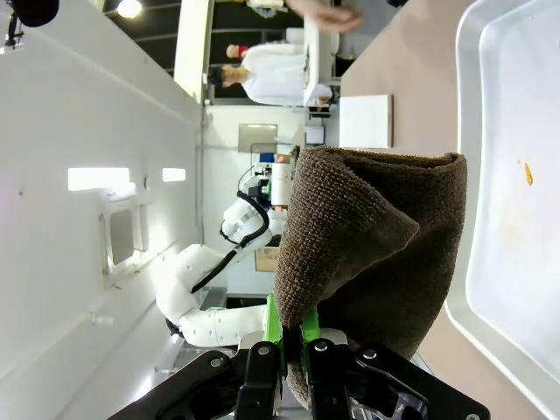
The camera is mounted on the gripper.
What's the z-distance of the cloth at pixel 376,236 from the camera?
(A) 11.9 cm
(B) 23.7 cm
A

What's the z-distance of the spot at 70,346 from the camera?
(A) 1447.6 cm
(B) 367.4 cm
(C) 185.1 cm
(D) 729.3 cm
C

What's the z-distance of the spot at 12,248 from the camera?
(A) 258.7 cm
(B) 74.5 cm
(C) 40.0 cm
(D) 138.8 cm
D

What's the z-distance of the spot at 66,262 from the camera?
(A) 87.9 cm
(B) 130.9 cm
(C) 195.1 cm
C

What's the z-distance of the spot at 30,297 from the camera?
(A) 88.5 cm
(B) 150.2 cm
B

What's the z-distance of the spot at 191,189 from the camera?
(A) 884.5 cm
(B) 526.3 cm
B

